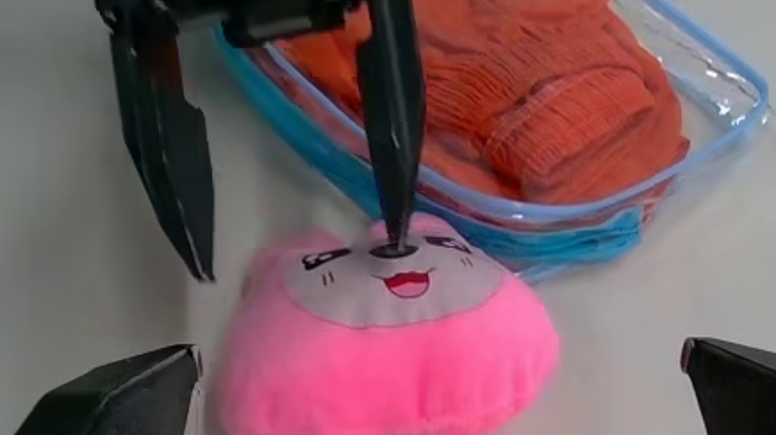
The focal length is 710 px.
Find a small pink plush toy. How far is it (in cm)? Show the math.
Location: (389, 362)
Edges: (219, 366), (546, 311)
Span in the image = √((546 − 219)² + (366 − 311)²) = 332 px
True span ≈ 9.0 cm
Distance = focal length × true span ÷ span in the image = 710 × 9.0 ÷ 332 = 19.2 cm
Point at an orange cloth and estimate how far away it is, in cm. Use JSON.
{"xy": [521, 41], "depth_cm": 30.2}
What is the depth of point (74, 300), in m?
0.226
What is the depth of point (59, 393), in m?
0.074
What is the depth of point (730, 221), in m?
0.288
